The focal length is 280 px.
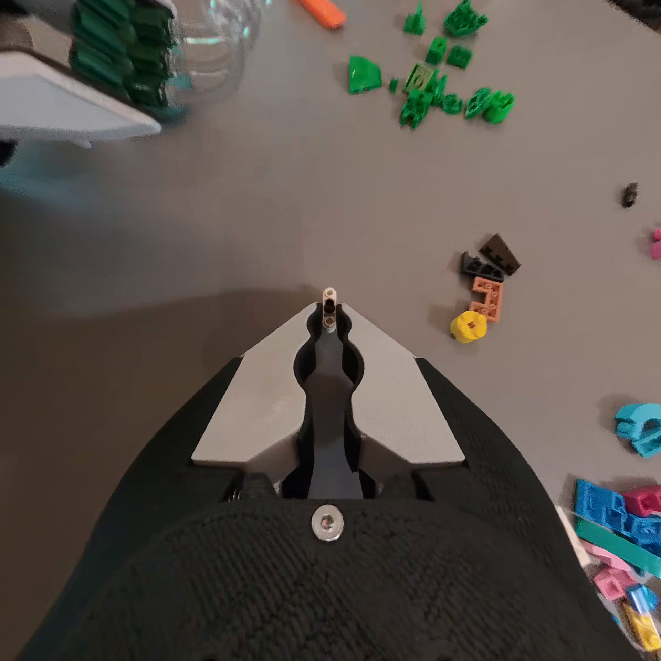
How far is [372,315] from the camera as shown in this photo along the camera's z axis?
0.161 metres

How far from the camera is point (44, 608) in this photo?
0.402 ft

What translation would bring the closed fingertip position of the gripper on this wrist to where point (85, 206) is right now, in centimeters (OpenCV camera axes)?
(-15.6, -6.5, 2.4)

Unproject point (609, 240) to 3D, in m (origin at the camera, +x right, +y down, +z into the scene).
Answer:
(0.176, -0.057, 0.175)

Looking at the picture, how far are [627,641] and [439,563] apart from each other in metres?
0.027

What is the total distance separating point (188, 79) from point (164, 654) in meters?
0.277

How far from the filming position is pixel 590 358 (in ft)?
0.510

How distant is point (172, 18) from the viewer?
3.06 inches

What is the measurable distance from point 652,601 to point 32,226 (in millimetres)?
379

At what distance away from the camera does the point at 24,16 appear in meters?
0.101

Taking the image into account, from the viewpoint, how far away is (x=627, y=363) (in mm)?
155

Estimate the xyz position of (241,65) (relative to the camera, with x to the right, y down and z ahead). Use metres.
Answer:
(-0.066, -0.198, 0.207)

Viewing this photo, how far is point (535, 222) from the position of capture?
7.02 inches

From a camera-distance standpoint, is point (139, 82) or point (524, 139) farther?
point (524, 139)

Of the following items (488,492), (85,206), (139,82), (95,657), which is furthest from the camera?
(85,206)

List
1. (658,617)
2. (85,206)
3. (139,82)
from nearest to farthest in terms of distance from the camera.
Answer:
(139,82) < (658,617) < (85,206)

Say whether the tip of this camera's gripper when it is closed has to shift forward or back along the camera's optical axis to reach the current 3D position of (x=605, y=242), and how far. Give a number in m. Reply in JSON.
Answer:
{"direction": "forward", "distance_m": 0.022}

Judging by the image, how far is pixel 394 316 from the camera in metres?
0.161

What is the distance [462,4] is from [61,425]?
15.57 inches

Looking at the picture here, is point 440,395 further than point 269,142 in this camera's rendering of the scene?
No

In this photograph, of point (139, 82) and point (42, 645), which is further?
point (139, 82)

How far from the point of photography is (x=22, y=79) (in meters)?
0.072

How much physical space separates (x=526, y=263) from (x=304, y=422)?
173 mm

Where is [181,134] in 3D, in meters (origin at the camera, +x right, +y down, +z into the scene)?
(-0.104, -0.136, 0.193)

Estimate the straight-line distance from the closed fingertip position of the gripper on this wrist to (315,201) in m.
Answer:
0.076

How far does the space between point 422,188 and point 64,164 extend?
0.785 feet

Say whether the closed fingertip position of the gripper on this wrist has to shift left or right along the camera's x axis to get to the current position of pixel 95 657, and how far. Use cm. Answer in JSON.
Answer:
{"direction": "left", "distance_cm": 3.1}
